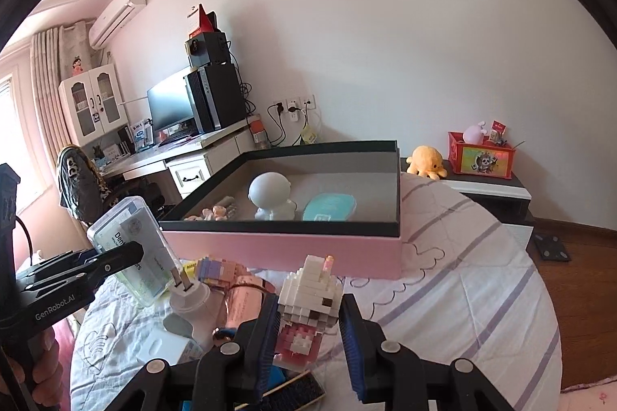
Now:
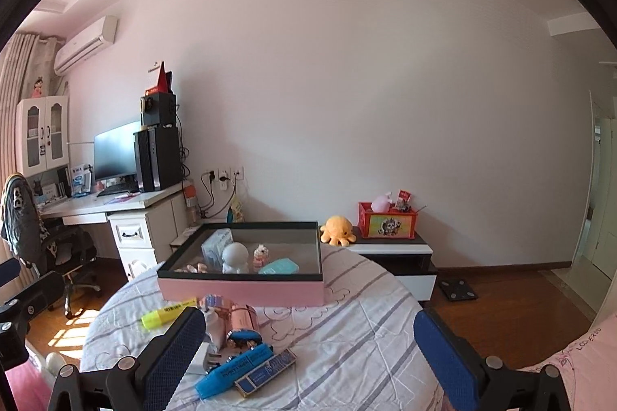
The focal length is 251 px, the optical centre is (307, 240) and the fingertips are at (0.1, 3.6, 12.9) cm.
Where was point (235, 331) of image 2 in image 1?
[226, 327]
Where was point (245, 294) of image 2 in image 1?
[276, 254]
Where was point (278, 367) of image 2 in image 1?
[283, 408]
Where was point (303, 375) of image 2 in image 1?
out of view
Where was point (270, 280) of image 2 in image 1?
[315, 232]
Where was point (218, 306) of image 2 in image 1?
[215, 278]
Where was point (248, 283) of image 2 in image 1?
[281, 236]
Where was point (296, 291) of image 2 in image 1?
[354, 251]
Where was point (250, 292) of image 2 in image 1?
[284, 251]
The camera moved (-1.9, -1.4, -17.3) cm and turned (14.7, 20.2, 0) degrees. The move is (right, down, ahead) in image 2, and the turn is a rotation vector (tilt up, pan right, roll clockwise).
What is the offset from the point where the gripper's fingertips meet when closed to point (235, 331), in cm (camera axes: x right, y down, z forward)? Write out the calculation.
Match in image 1: (226, 327)
Lens distortion: small
With the camera's turn undone = (226, 327) rotated by (-14.7, -20.2, 0) degrees = (85, 441)
Parallax in x = 85 - 235 = -150 px
Pixels from centre = 85 - 307 = -222 px
Depth = (focal length × move right - pixels from centre × move ahead) / parallax = (251 × (-1.9) - (-222) × (-17.3)) / (-150) = (-476.9 - 3840.6) / (-150) = -4317.5 / (-150) = 28.8 cm
Right of the camera ≈ -9.0 cm
Down from the camera ≈ 11.4 cm
Offset = (right, down, depth) - fingertips = (-9.0, 11.4, 28.8) - (0.1, 3.6, 12.9) = (-9.1, 7.8, 15.9) cm
Between the fingers? no
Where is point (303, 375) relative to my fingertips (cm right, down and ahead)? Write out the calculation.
Match in image 1: out of view, so can't triangulate
Depth by eye ≈ 26.0 cm
Right of the camera ≈ -0.4 cm
Down from the camera ≈ 15.8 cm
Offset = (right, down, depth) - fingertips = (-0.4, 15.8, 26.0) - (0.1, 3.6, 12.9) = (-0.5, 12.2, 13.1) cm
Between the fingers? no
